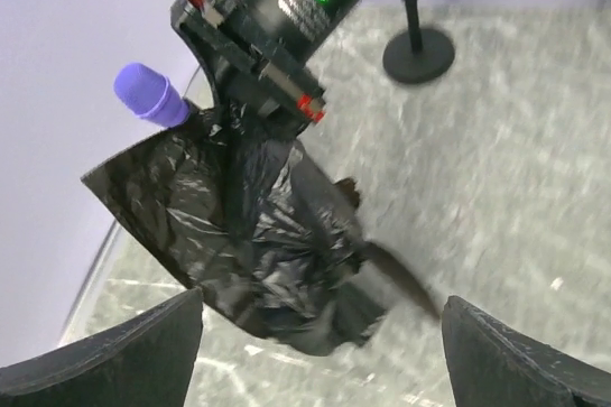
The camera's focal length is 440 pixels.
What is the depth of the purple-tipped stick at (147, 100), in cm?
44.0
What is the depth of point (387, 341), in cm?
53.9
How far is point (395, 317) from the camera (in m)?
0.546
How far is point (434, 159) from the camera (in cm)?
61.0
